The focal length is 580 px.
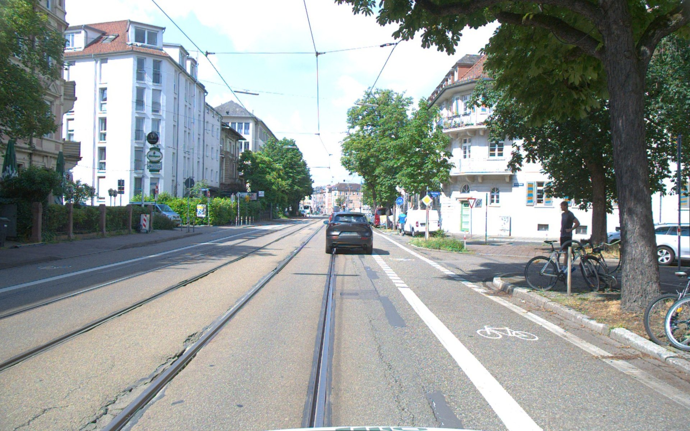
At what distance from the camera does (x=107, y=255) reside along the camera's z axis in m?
20.0

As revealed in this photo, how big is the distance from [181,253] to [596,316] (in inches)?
600

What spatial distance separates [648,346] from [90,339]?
6.69m

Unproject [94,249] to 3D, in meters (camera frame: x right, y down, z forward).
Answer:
(-9.74, 1.35, 22.06)

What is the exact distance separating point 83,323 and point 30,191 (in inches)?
639

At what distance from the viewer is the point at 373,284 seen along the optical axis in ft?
41.0

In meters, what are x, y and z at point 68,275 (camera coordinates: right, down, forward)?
(-6.45, 1.38, 13.27)

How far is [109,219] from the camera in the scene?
28.4 meters

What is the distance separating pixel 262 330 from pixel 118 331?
1.76 metres

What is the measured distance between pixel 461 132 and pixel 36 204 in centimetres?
3195

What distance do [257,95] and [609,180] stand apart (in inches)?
918

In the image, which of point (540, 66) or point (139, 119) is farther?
point (139, 119)

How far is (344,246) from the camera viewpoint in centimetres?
2103

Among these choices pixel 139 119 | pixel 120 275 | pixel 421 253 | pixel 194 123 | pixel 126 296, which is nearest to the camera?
pixel 126 296

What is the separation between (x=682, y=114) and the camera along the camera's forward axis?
867 inches

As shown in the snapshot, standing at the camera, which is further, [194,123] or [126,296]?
[194,123]

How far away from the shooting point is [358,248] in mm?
21897

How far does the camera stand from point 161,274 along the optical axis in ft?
45.4

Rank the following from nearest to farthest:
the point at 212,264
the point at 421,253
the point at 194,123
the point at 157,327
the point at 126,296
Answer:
1. the point at 157,327
2. the point at 126,296
3. the point at 212,264
4. the point at 421,253
5. the point at 194,123

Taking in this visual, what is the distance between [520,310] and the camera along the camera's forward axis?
32.8 ft

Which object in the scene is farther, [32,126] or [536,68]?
[32,126]

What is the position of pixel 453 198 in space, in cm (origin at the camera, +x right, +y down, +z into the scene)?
(821, -100, 4625)

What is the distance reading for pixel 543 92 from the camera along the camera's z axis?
43.4 ft
